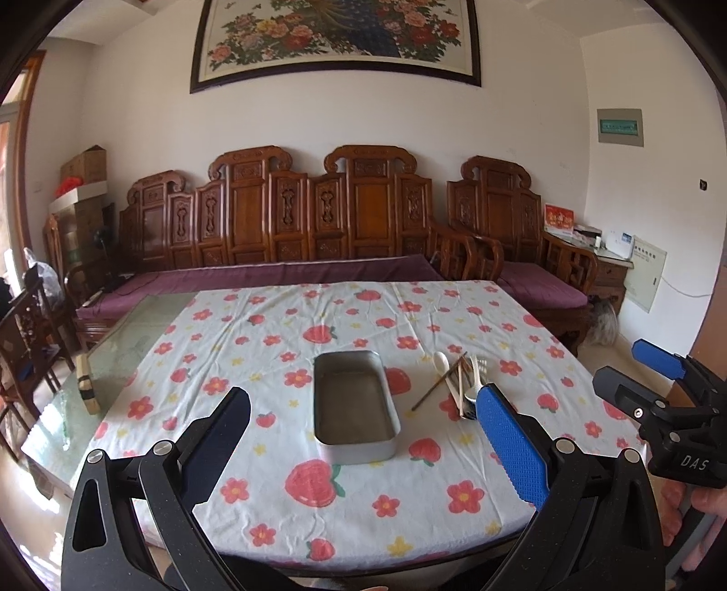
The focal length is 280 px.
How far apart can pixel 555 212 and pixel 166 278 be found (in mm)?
2516

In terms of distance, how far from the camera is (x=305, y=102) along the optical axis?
1.25 m

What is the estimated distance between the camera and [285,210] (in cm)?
144.9

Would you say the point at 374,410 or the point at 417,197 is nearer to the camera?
the point at 374,410

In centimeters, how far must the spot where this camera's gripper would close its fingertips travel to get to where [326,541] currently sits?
28.0

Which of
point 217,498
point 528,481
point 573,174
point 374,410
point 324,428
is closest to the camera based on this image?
point 528,481

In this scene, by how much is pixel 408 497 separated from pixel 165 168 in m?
2.03

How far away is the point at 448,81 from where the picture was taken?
121.5 centimetres

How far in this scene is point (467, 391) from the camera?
1.576 feet

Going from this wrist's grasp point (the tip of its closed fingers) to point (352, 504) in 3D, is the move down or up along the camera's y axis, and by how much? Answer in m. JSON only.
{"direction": "down", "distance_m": 0.222}

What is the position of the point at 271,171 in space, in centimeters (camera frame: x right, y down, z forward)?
(-51.9, -77.9, 138.0)

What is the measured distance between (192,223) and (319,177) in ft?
2.70

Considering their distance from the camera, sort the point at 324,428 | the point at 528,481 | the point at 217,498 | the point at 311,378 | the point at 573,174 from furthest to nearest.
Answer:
the point at 573,174, the point at 311,378, the point at 324,428, the point at 217,498, the point at 528,481

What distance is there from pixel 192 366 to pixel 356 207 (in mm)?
1215

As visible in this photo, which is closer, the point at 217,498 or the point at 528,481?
the point at 528,481

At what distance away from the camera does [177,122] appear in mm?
1178

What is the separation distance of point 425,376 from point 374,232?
1129mm

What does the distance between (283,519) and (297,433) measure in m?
0.15

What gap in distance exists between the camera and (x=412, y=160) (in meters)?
1.41

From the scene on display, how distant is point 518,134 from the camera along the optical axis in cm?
136.2

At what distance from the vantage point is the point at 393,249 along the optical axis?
154.8cm

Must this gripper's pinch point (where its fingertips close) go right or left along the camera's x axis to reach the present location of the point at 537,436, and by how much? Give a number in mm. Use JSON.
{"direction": "right", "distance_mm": 56}

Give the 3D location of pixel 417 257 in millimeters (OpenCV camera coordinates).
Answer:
(302, -292, 1523)

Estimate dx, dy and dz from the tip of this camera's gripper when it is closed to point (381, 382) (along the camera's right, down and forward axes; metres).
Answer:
(0.034, 0.096, 0.360)

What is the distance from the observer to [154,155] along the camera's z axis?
1244mm

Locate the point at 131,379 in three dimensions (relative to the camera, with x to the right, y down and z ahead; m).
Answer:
(-0.538, 0.162, 0.468)

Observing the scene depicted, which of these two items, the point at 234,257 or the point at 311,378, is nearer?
the point at 311,378
